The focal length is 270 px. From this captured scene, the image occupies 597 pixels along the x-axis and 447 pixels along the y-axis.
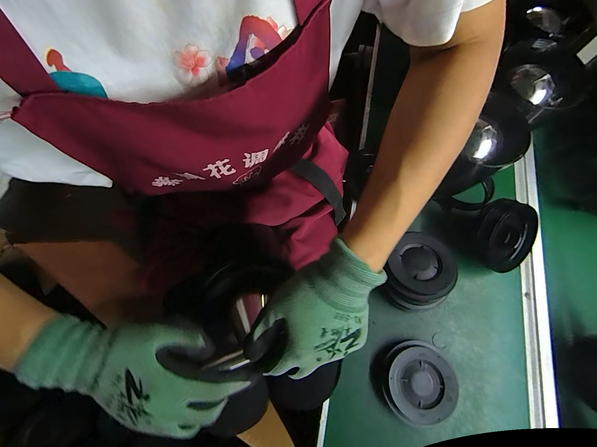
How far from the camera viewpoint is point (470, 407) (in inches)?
17.10

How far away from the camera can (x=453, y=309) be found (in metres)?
0.484

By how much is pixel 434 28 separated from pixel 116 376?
14.51 inches

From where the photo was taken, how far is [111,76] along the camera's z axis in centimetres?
17.0

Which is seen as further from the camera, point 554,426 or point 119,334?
point 554,426

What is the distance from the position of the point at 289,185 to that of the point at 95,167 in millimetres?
228

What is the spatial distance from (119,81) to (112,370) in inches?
8.91

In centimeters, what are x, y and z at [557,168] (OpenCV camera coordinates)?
(56.1, -11.9, 57.6)

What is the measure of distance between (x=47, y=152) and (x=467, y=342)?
24.52 inches

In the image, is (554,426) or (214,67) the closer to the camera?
(214,67)

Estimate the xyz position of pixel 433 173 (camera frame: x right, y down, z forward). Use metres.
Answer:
(0.115, -0.042, 0.226)

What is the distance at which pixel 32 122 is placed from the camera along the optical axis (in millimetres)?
173

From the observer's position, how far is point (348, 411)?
0.421 m

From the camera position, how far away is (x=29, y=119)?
171 mm

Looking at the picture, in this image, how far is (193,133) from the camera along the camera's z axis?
21.2 cm

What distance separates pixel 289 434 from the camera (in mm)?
458

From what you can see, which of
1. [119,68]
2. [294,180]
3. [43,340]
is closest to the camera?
[119,68]

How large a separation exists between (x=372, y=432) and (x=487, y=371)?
222 millimetres

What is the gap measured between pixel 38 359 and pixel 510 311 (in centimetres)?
65.6

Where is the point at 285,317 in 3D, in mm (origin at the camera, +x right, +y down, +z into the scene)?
(-11, 81, 229)

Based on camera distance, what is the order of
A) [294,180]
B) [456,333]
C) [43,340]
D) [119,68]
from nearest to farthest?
[119,68] < [43,340] < [294,180] < [456,333]

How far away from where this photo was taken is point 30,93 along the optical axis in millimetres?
161
